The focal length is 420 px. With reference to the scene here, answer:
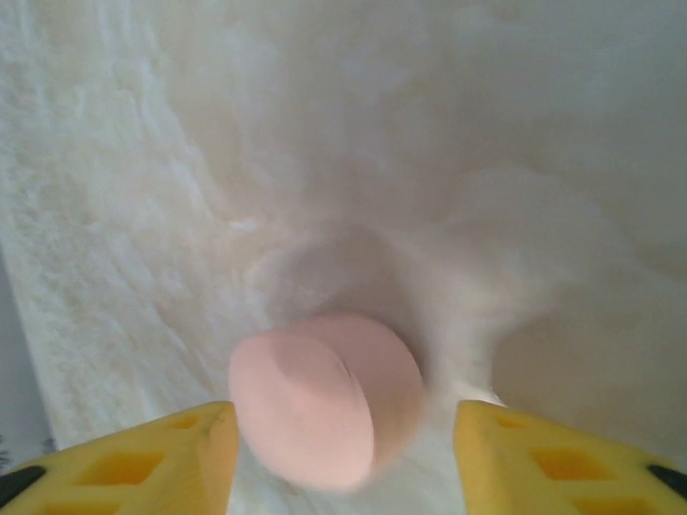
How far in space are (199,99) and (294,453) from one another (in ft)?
0.37

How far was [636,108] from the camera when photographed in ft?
0.22

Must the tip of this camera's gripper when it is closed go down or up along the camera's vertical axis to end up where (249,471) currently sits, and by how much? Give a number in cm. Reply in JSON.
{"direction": "down", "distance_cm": 5.9}

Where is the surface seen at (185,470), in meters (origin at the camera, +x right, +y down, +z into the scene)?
(-0.025, 0.033, 0.065)

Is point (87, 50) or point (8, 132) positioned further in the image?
point (8, 132)

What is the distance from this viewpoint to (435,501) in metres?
0.12

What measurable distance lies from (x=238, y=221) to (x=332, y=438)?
0.253 ft

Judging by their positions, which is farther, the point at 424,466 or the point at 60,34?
the point at 60,34

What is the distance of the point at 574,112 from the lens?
0.07 metres

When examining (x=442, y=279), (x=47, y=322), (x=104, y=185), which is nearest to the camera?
(x=442, y=279)

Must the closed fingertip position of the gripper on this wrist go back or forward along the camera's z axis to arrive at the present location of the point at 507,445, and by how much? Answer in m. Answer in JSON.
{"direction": "back", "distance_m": 0.024}

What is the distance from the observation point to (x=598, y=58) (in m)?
0.07

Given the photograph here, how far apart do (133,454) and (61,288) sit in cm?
27.6

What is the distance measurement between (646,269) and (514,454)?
0.04 metres

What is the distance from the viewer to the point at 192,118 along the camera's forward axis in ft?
0.47

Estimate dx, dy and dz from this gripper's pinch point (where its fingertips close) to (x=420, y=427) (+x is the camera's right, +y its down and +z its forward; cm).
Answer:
(2.0, 1.0, 2.2)

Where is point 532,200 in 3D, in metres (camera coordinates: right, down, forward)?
(0.036, -0.012, 0.081)

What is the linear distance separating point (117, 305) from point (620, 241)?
0.24 metres

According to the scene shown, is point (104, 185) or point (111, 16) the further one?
point (104, 185)

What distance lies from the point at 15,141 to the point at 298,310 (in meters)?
0.26

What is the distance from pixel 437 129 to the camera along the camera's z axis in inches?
3.51

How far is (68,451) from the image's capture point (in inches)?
2.70

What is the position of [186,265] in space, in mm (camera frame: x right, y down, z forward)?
(-64, 1, 172)

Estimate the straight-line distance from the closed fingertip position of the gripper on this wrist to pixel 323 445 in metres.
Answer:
0.01

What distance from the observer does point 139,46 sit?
150 millimetres

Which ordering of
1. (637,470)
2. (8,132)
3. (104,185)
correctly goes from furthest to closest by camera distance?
(8,132), (104,185), (637,470)

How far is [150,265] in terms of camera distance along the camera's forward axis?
19.3 cm
